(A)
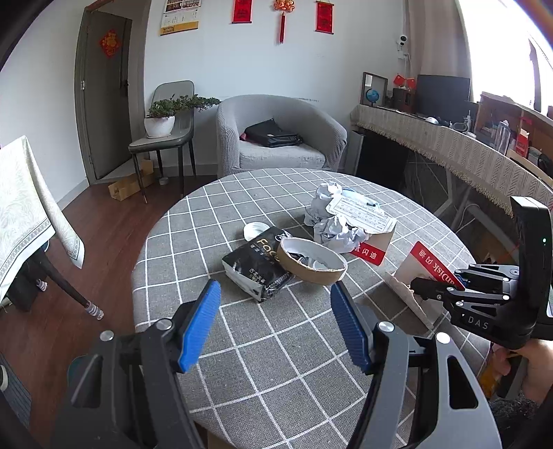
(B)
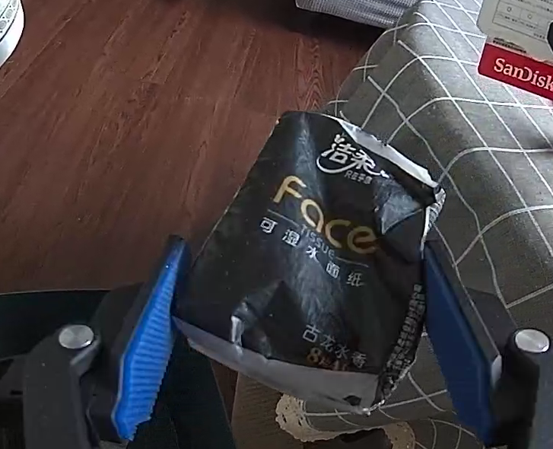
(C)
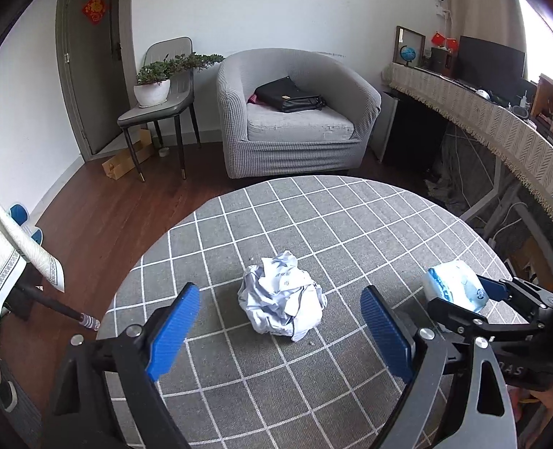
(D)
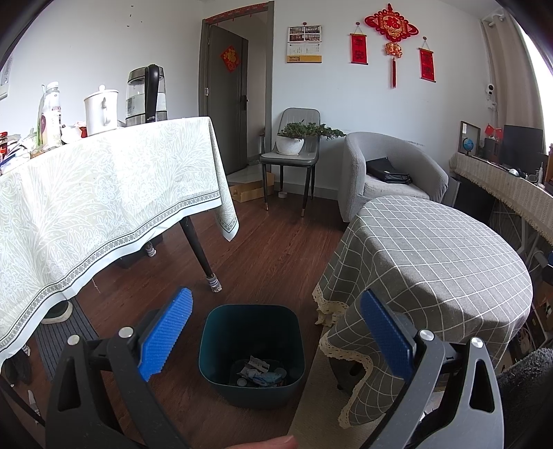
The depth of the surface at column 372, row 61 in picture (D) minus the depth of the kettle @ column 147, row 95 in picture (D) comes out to 79.8cm.
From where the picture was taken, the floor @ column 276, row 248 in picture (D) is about 122.9cm away.
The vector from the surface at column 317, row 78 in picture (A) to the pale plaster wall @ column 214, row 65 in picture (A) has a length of 79.4cm.
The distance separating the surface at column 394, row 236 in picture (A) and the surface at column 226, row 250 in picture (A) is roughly 23.0cm.
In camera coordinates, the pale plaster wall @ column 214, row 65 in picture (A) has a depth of 119.2cm.
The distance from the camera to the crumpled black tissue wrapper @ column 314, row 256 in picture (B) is 11.0cm.
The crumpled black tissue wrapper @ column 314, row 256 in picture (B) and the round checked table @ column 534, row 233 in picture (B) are 14.3cm apart.
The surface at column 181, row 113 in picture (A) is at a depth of 124.9cm.
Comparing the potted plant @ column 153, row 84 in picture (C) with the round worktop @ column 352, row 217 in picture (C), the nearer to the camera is the round worktop.
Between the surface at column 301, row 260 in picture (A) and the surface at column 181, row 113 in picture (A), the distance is 152.4cm.
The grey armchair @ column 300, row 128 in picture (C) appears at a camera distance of 86.1cm.
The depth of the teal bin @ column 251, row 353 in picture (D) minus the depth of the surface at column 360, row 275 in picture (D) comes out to 22.9cm.
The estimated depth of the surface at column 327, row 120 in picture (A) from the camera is 110.0cm.
